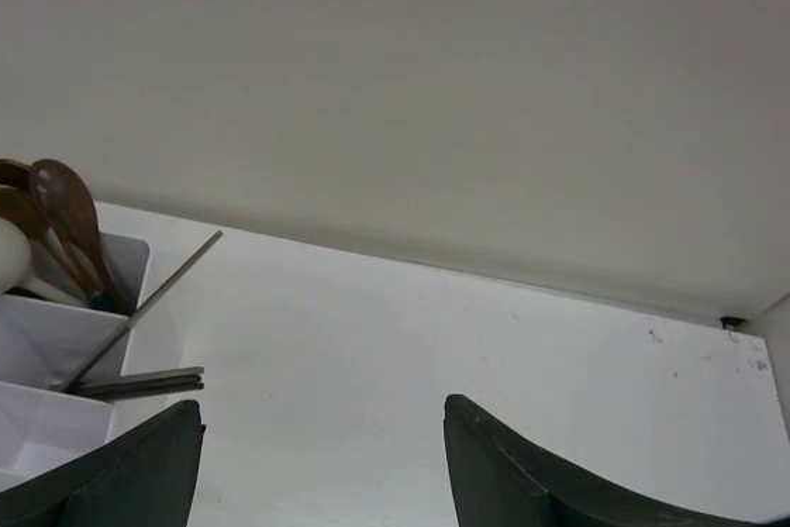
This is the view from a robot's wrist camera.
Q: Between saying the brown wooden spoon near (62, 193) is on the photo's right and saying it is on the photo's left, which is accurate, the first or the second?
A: the second
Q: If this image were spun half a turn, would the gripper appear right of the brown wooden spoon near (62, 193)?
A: no
